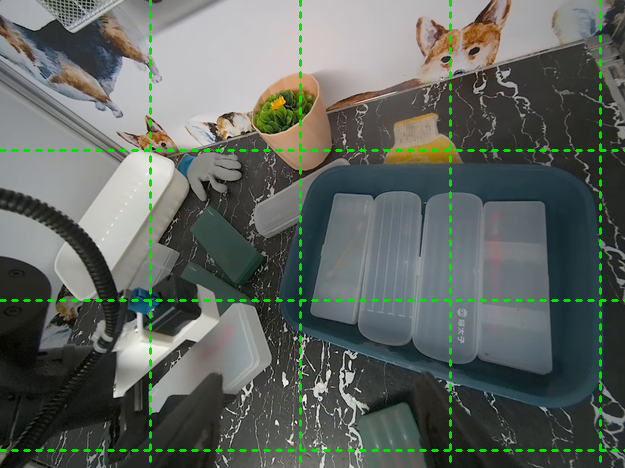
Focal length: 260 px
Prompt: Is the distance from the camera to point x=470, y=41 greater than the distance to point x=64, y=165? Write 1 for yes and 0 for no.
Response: 0

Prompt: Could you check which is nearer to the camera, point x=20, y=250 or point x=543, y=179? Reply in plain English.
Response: Point x=543, y=179 is closest.

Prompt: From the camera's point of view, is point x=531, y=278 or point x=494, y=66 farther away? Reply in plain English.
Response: Looks like point x=494, y=66.

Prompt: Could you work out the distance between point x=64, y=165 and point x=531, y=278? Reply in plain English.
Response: Best guess: 1046 mm.

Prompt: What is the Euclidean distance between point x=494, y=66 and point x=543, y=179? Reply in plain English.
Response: roughly 288 mm

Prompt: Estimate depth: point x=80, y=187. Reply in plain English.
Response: It's roughly 755 mm from the lens.

